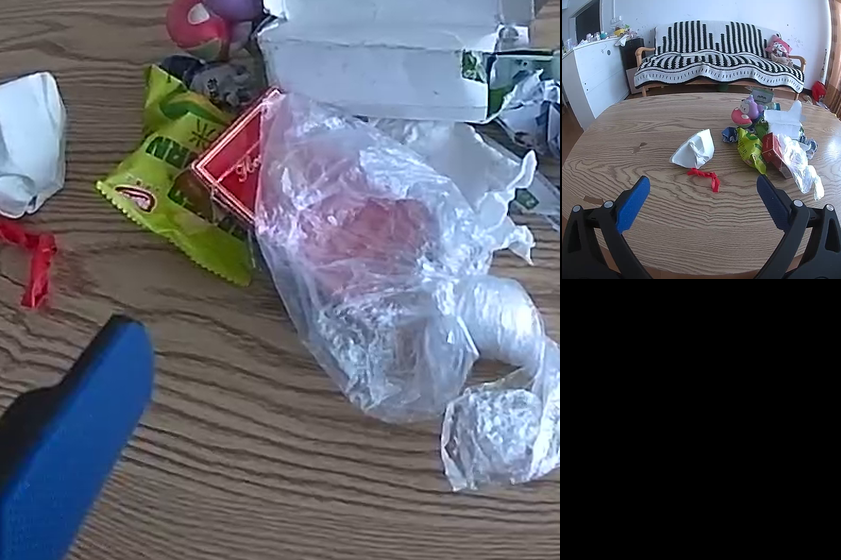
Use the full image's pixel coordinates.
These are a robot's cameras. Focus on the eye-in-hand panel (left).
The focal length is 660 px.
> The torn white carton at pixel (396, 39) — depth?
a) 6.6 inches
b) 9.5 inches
b
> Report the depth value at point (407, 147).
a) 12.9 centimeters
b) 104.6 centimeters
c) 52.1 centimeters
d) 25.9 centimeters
d
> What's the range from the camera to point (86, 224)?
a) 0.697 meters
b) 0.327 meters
b
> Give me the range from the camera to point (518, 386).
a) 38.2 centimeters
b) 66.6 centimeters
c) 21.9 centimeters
c
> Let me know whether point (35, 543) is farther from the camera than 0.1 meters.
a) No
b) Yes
a
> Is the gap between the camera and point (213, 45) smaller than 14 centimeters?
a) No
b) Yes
a
